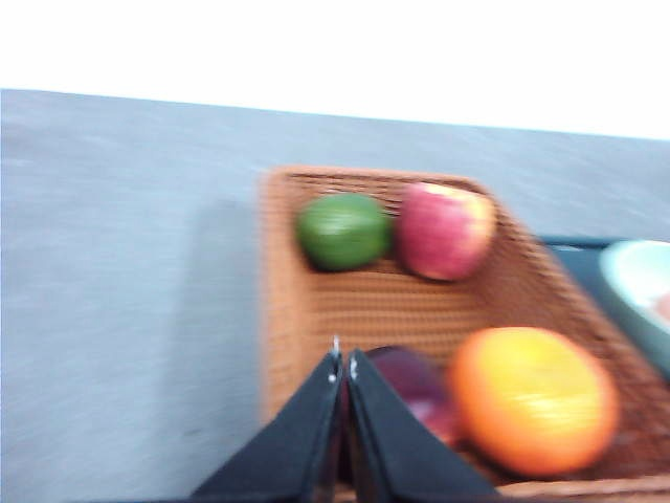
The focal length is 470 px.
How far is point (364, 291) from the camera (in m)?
0.36
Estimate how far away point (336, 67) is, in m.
0.68
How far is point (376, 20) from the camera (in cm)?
65.6
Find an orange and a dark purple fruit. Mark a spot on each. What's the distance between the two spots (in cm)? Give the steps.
Orange: at (531, 398), depth ≈ 22.0 cm
Dark purple fruit: at (412, 387), depth ≈ 21.1 cm
Offset in the image plane ≈ 5.6 cm
Depth offset = 22.0 − 21.1 = 0.9 cm
Distance = √(offset in the image plane² + depth offset²) = √(5.6² + 0.9²) = 5.7 cm
